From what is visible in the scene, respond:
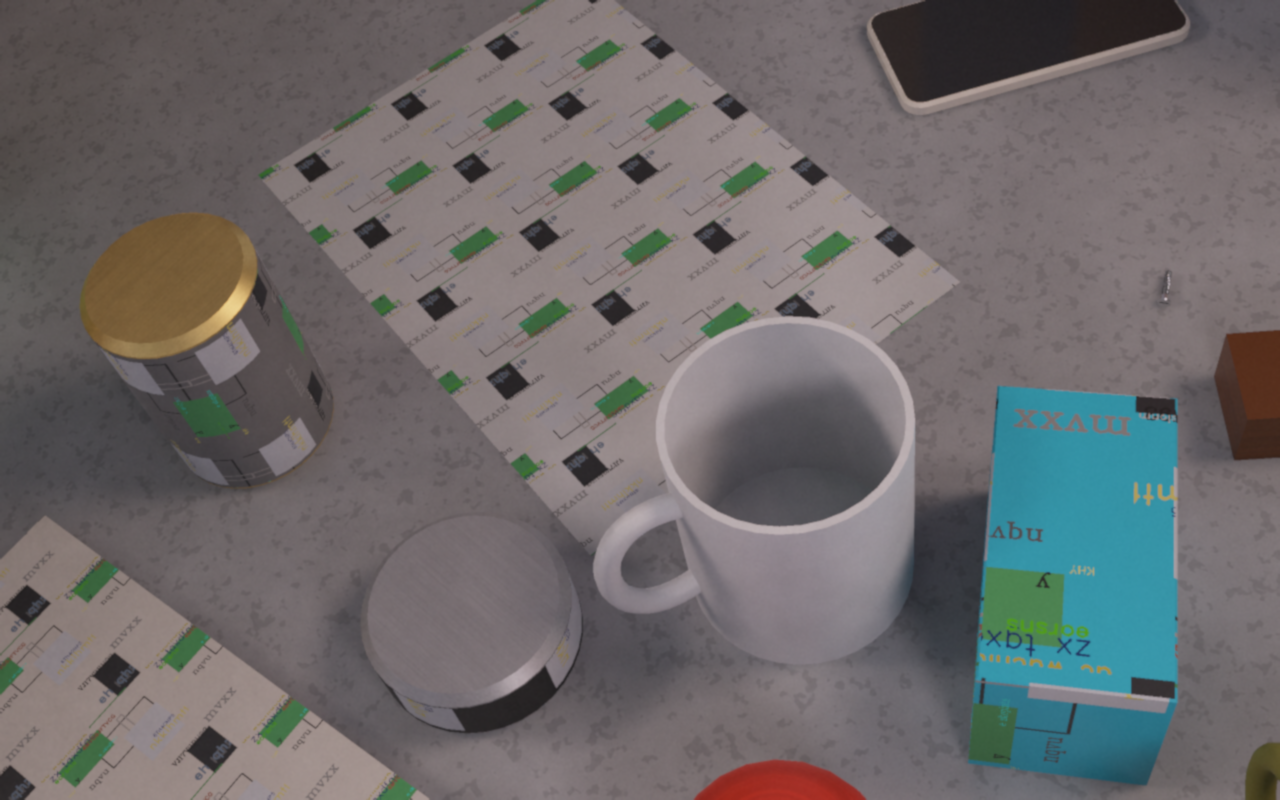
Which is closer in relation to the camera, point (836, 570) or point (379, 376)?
point (836, 570)

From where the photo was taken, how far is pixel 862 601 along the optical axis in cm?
57.5

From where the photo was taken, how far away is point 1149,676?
1.648ft

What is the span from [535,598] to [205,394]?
0.160 meters

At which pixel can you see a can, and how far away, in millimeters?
(472, 622), 599 millimeters

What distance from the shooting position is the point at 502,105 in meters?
0.803

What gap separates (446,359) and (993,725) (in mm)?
307

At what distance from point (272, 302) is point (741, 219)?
0.229m

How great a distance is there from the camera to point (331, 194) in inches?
30.90

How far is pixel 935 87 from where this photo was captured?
2.477 ft

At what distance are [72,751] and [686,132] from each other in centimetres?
40.3

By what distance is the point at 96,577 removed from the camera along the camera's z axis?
657 mm

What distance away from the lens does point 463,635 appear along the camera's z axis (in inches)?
23.47

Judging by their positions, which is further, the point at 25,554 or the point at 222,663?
the point at 25,554

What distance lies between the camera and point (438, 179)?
0.780m

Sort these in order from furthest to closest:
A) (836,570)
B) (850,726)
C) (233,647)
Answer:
(233,647) → (850,726) → (836,570)

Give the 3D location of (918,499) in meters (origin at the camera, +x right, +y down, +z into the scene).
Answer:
(0.116, 0.041, 0.640)

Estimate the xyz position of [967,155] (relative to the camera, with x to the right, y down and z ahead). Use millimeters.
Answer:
(157, -117, 739)
